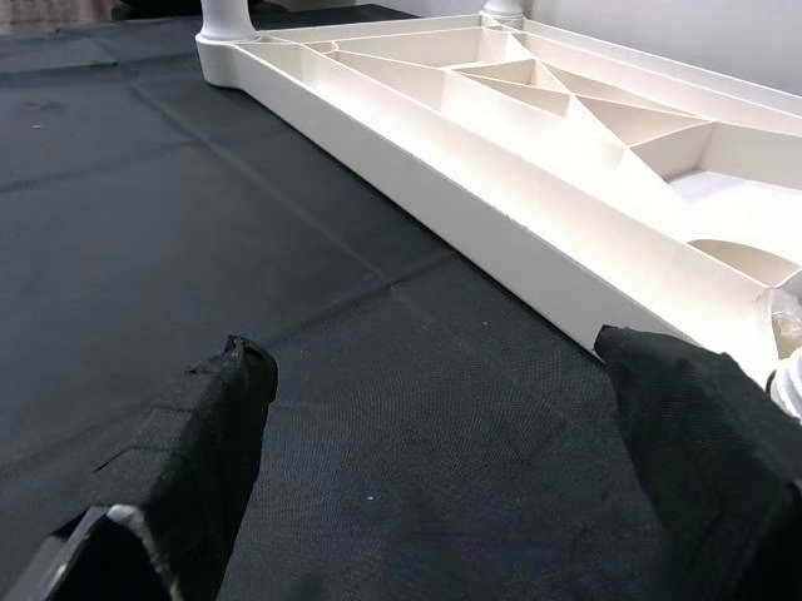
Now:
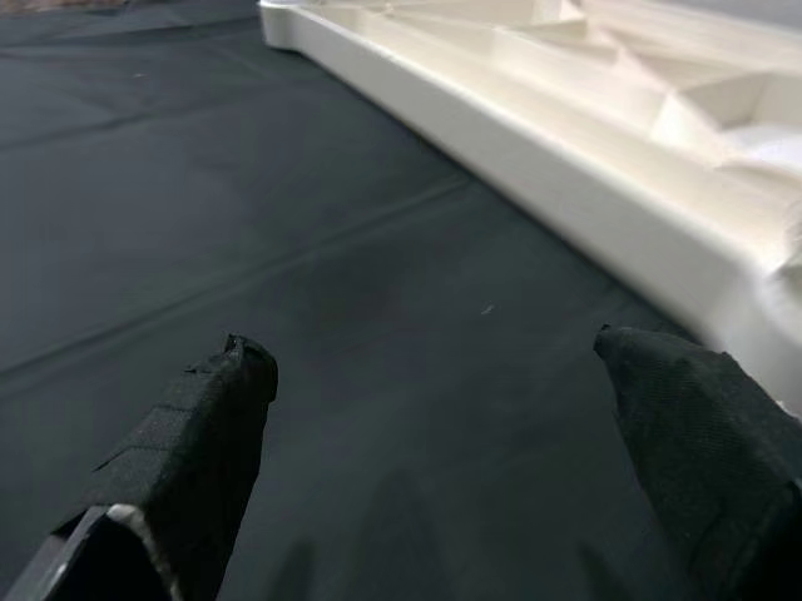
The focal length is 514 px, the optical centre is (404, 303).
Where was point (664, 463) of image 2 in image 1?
on the gripper
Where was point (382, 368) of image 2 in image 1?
hidden
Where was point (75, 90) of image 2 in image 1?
out of view
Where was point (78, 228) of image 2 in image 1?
out of view
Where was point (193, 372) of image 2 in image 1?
on the gripper
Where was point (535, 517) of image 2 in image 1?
out of view
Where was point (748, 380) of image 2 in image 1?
on the gripper
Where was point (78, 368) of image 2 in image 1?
out of view
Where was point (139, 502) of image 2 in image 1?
on the gripper
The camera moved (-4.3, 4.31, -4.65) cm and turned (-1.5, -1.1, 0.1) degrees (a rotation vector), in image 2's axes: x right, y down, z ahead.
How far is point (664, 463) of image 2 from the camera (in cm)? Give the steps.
Match in image 1: it moves with the camera, so can't triangulate
Depth by eye ≈ 7.9 cm
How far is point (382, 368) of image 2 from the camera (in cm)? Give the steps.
Match in image 1: hidden, so can't triangulate
Depth by eye ≈ 18.1 cm
